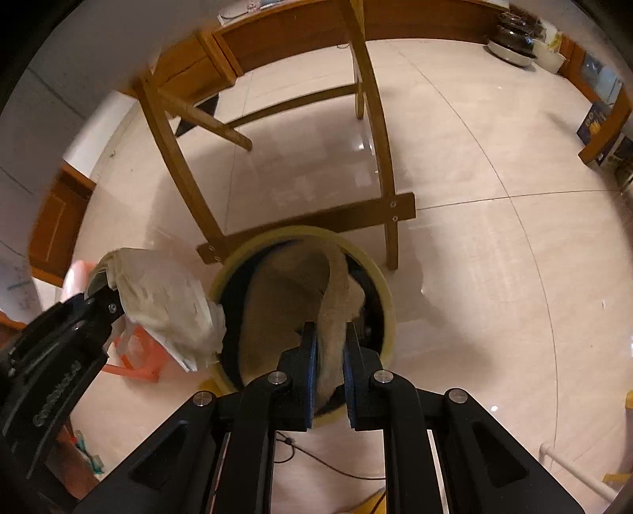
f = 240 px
- What's the camera depth reading for point (328, 474)? No need to be exact.
- about 0.42 meters
- What's the distance from my viewpoint to point (201, 163)? No need to be exact.
- about 0.84 meters
- How far is point (438, 233) from me, looking through this camera? No need to be exact.
- about 0.54 meters
- Which is further into the scene, point (260, 79) or point (287, 409)?
- point (260, 79)
- What distance separates point (328, 474) from point (438, 233)? No need to be exact.
- about 0.64 meters
- Is point (343, 431) less than 0.8 meters from the camera? True or false?
- true
- What distance separates point (241, 402) from the camera? No need to be exact.
- about 0.06 meters
- Not the pixel distance, the real one: how far is point (260, 79) from point (241, 402)? No need to be exact.
- about 1.47 meters
